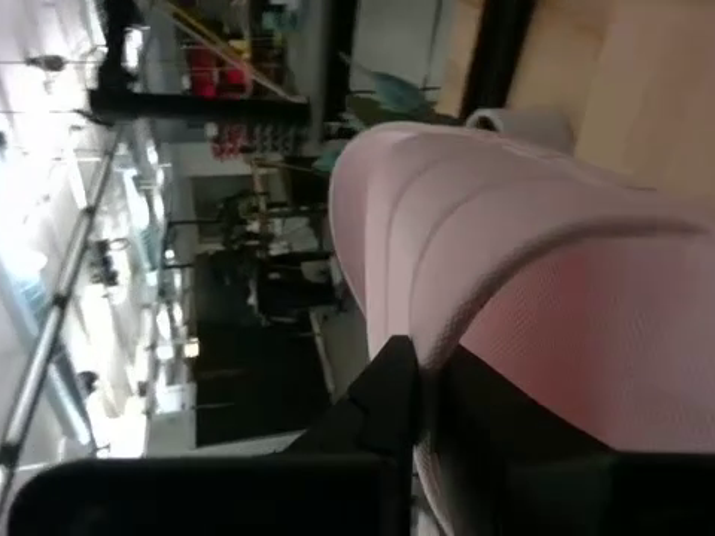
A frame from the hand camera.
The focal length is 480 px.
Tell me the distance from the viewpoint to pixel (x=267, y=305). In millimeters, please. 4314 millimeters
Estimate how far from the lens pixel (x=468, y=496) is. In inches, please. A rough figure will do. 3 inches
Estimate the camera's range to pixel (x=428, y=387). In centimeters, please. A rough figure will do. 9 centimeters
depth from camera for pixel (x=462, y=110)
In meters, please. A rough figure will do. 0.62 meters
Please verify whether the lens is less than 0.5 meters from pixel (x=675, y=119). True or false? true
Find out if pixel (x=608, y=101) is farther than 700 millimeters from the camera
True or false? false
